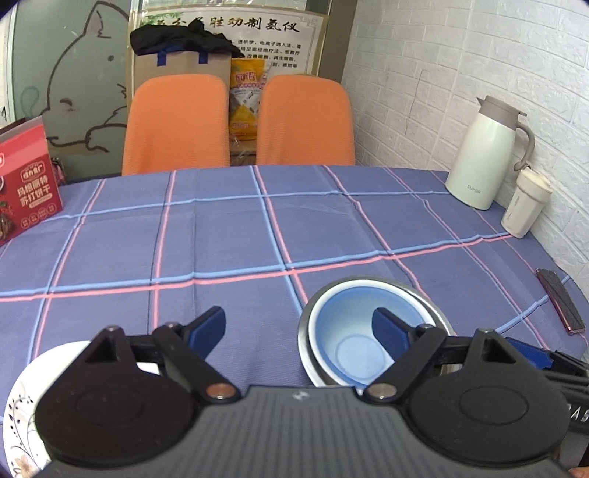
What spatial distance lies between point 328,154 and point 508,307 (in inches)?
32.13

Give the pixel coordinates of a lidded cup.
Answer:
(526, 206)

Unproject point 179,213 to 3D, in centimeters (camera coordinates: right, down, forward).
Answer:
(-17.9, -4.4, 36.3)

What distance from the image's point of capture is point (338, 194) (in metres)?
0.467

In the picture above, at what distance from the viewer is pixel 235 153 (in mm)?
1084

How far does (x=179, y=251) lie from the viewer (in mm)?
307

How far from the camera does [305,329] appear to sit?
0.208 meters

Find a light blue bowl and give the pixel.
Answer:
[350, 331]

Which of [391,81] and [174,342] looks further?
[391,81]

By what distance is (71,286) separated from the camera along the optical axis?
22.9cm

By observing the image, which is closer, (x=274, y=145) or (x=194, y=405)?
(x=194, y=405)

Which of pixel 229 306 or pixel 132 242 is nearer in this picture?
pixel 229 306

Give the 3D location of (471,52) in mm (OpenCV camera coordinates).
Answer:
(473, -546, 523)

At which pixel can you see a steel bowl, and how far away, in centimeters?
(423, 298), 24.6 centimeters

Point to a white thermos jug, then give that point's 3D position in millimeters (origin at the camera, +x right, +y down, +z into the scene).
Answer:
(486, 154), at (387, -190, 466)

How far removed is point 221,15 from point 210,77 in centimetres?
53.0

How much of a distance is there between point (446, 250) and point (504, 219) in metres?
0.251

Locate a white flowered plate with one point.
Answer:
[22, 412]

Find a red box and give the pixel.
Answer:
(26, 188)

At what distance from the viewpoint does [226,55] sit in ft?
2.925

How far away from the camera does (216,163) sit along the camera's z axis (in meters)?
0.816

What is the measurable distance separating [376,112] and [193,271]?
1.019 m

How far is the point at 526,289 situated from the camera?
13.47 inches
